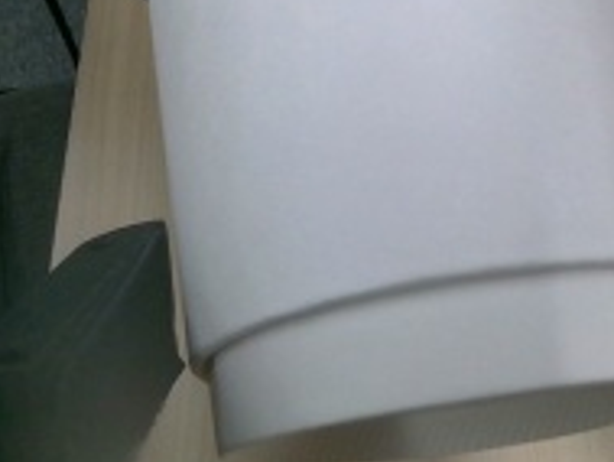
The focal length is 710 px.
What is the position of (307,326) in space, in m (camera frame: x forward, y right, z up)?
(0.065, 0.000, -0.009)

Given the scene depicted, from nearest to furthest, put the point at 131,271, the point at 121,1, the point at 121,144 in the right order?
the point at 131,271 → the point at 121,144 → the point at 121,1

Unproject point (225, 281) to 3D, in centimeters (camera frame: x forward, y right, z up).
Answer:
(7.1, -0.8, -0.5)

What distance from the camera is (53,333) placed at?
0.07m

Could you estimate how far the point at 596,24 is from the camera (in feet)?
0.24

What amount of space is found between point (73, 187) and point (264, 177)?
8.73 inches

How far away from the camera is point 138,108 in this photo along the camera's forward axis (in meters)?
0.28

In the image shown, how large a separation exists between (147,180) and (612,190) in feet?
0.73

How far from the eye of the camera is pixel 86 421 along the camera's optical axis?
7.0 centimetres

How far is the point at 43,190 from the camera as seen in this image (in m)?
0.35

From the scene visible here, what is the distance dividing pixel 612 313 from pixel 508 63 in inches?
1.02

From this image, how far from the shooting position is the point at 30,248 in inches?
13.51

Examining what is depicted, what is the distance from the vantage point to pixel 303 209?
6.7cm

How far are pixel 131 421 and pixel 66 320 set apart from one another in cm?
1.4

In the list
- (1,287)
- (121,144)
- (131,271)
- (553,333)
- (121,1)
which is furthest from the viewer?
(1,287)

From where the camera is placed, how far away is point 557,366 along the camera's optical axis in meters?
0.06

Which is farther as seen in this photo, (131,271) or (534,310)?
(131,271)

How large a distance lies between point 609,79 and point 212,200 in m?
0.04

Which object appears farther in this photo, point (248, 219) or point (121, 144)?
point (121, 144)

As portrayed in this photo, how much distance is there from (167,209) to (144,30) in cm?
8.8

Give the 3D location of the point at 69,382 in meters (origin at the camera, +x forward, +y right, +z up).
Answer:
(0.067, -0.022, -0.014)

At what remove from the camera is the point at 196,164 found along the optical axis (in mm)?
77

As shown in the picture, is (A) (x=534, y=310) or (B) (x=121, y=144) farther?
(B) (x=121, y=144)
